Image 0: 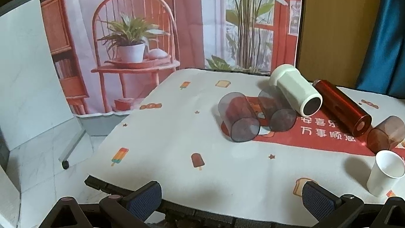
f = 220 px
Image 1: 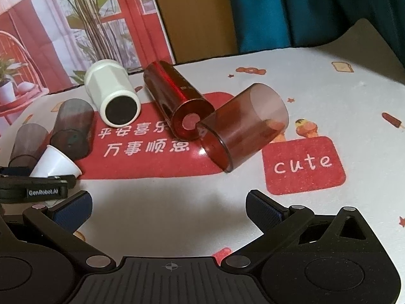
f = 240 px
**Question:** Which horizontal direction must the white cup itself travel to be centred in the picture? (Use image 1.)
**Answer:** Right.

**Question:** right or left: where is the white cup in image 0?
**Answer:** Right.

